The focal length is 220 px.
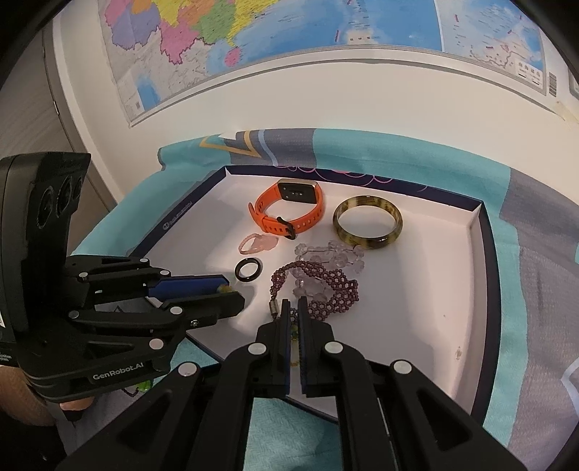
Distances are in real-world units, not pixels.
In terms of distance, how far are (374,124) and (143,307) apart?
0.32 m

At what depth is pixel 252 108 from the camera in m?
0.29

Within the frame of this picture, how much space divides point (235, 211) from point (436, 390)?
9.31 inches

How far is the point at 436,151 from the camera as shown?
0.19 m

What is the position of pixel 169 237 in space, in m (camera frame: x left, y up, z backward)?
(0.132, 0.015, -0.217)

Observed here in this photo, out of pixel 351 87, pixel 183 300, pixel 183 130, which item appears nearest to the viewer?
pixel 183 300

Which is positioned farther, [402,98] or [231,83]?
[231,83]

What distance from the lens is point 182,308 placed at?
11.0 centimetres

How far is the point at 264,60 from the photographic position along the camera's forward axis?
217mm

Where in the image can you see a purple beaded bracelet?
(318,286)

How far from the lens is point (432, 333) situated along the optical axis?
11.4 centimetres

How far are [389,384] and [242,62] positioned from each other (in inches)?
14.77

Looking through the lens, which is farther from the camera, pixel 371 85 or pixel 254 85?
pixel 254 85

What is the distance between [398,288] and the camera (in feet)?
0.46

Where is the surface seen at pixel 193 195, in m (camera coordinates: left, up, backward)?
(0.117, 0.065, -0.241)

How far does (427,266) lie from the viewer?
0.15 meters

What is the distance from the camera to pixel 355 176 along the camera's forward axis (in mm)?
195

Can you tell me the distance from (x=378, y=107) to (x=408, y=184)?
0.11 metres
